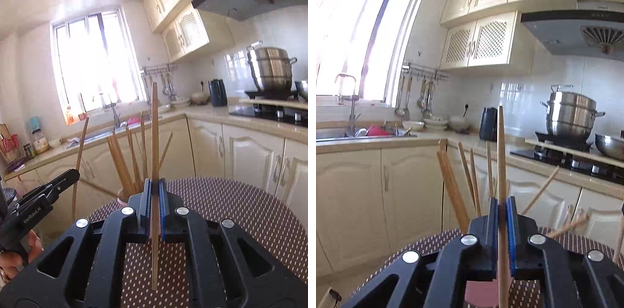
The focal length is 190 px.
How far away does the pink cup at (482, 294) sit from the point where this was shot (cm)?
20.0
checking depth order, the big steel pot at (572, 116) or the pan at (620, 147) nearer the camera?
pan
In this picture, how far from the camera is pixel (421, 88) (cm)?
153.2
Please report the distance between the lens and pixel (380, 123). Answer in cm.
129.6
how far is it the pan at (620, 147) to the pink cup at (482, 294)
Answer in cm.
80.8
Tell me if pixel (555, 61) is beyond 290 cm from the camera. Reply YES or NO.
NO
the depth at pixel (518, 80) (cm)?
141.3
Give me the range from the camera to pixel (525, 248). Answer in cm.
7.2
